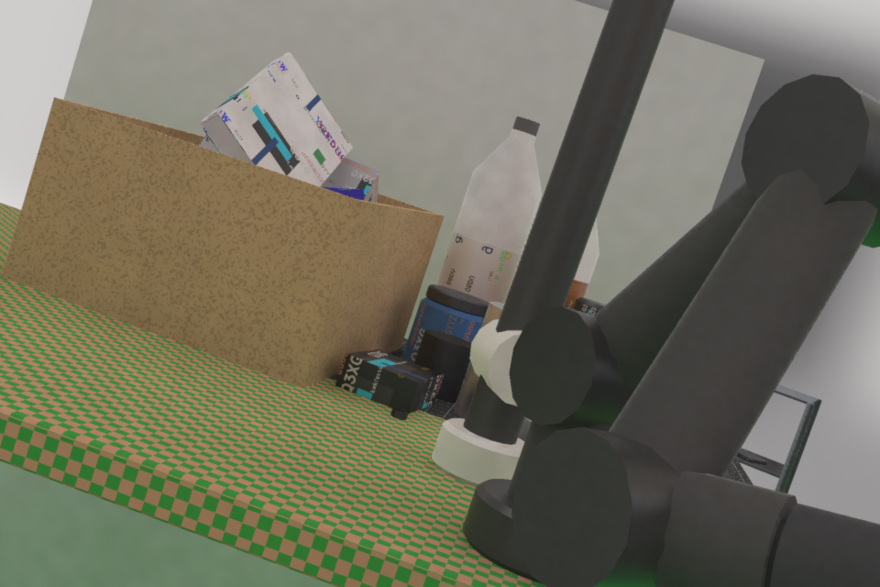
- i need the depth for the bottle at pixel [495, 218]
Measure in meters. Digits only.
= 1.30
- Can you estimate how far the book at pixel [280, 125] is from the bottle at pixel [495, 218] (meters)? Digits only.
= 0.30
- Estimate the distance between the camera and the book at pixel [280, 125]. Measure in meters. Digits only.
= 1.13
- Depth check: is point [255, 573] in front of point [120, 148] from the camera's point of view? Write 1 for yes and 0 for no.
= 0
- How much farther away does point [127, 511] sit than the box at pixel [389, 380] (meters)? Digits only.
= 0.79
